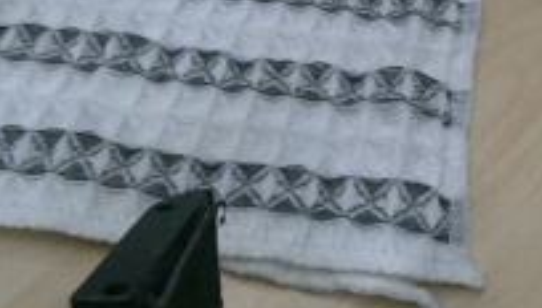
What is the true 3D distance from the towel near column 126, row 67 to the point at column 482, row 9? Report lengths in centimeters. Leave out the unit.
10.7
Quick one: depth of the towel near column 126, row 67? Report lengths in centimeters. Leave out the unit.
16.0
What's the distance between the point at column 126, row 46 and the point at column 317, row 224? Report lengths in centimeters. Leave out the unit.
7.5
20 cm — is the point at column 317, row 224 closer than that to the camera? Yes or no?
Yes
Work out how far the point at column 455, row 272 is from the camera's viewpoint. Report lengths in centimeters. Leave out the unit.
12.4
Does the point at column 219, row 86 lie beyond 6.4 cm of the camera? Yes or no?
Yes
